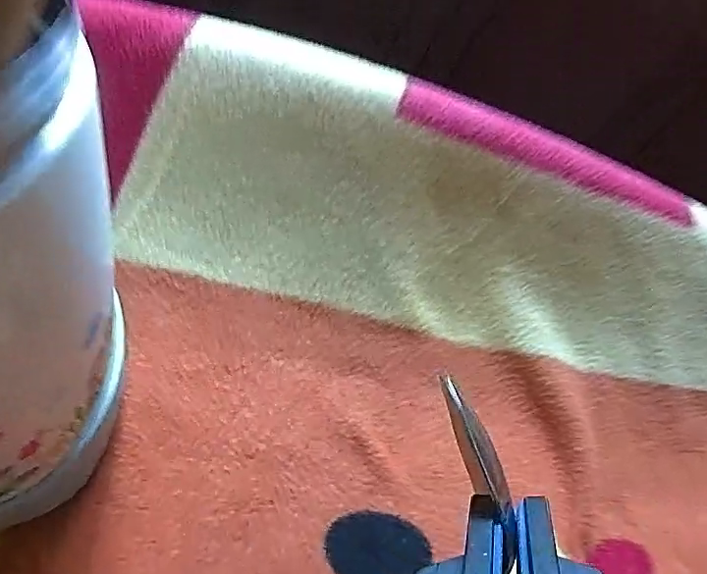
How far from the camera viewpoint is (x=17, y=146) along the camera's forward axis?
90 millimetres

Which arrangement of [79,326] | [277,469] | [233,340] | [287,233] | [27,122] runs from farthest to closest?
[287,233], [233,340], [277,469], [79,326], [27,122]

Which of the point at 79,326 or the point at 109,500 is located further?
the point at 109,500

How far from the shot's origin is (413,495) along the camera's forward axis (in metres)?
0.205

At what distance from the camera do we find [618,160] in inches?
38.76

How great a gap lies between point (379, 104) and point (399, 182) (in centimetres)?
3.5

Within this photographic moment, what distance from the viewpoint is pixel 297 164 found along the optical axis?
0.802ft

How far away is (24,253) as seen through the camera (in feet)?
0.331

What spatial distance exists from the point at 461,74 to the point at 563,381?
0.787m

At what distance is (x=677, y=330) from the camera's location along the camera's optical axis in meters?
0.271

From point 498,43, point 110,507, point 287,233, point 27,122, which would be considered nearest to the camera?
point 27,122

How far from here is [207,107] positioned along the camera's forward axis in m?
0.237

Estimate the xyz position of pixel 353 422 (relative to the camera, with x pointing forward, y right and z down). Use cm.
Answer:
(21.6, -0.1, 4.9)

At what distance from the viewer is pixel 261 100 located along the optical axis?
24.2 cm

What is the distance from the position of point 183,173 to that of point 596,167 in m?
0.189

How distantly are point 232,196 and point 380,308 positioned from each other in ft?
0.248

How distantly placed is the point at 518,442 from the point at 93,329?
168 mm

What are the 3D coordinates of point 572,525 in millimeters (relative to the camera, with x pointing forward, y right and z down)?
(213, 84, 94)

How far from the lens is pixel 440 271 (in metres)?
0.255

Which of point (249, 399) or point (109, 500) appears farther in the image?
point (249, 399)

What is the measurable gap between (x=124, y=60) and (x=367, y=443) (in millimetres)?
185

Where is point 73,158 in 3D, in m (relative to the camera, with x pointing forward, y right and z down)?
(0.104, -0.054, -0.025)

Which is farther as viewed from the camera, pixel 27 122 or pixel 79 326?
pixel 79 326
